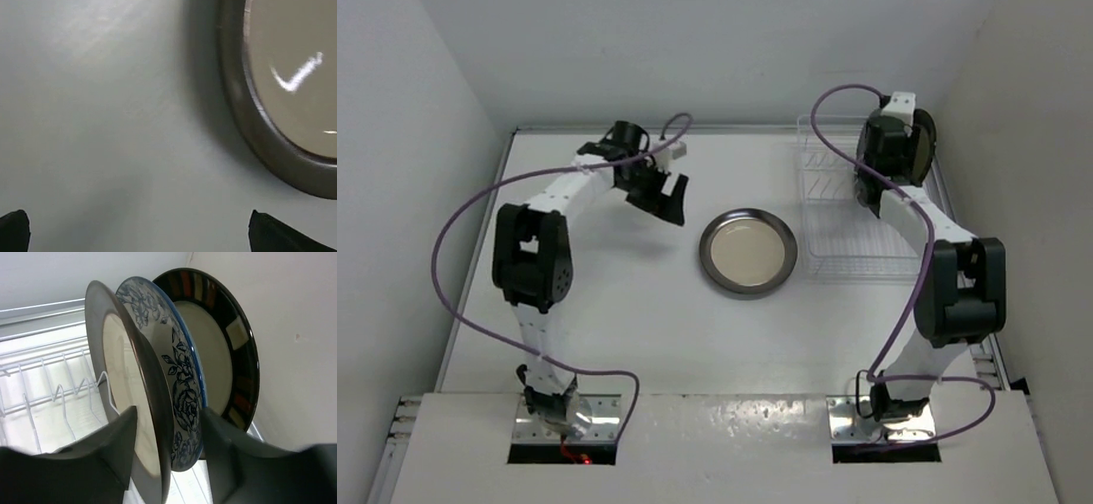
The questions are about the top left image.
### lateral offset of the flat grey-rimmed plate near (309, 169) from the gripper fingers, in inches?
Right by 4.3 inches

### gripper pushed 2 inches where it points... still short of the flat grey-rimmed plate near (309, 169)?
Yes

